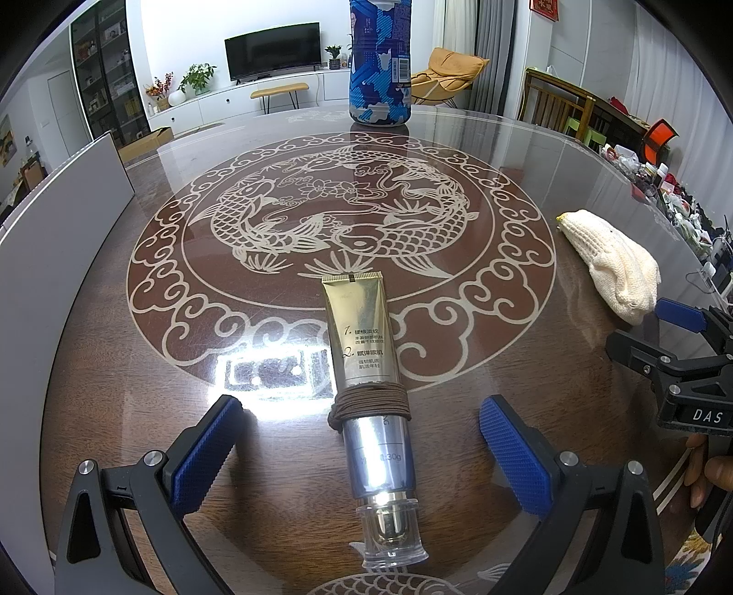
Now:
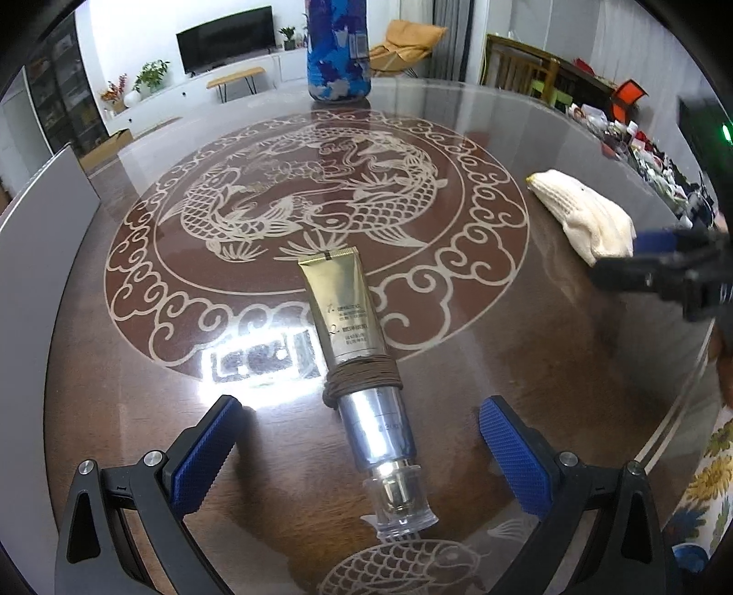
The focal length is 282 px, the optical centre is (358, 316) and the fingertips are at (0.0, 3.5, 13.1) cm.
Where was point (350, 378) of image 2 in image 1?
[358, 403]
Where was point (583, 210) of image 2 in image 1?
[611, 253]
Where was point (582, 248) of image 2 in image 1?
[606, 291]
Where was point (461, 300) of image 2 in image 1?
[480, 335]
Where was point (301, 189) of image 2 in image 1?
[333, 208]
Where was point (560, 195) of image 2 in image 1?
[588, 236]
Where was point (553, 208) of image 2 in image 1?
[580, 249]
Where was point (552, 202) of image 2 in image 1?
[580, 243]
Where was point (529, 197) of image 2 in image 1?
[558, 237]
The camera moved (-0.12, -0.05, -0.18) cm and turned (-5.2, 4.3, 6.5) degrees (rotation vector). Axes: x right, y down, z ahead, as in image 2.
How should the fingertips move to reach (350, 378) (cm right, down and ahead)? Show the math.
In image 1: (358, 403)
Lens distortion: small
With the camera's turn undone = (358, 403) rotated by (5.2, -4.3, -6.5) degrees = (345, 376)
Disparity in x = 345 - 350 = -5 px, too small to triangulate
Depth by eye: about 10.6 cm
Right of the camera = (x - centre x) * depth / focal length = (350 - 358) * 10.6 / 282 = -0.3 cm
Down from the camera = (y - centre y) * depth / focal length = (378 - 316) * 10.6 / 282 = 2.3 cm
Offset = (right, down, depth) - fingertips = (-0.3, 2.3, 10.6) - (0.0, 3.5, 13.1) = (-0.3, -1.2, -2.5) cm
Between the fingers? maybe
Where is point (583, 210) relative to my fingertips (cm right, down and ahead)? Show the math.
In image 1: (611, 253)
Lens distortion: too large to triangulate
Depth by eye: about 14.1 cm
Right of the camera: about 16.0 cm
Down from the camera: about -7.5 cm
Offset = (right, down, depth) - fingertips = (16.0, -7.5, 14.1) - (0.0, 3.5, 13.1) = (16.0, -11.0, 1.0) cm
Between the fingers? no
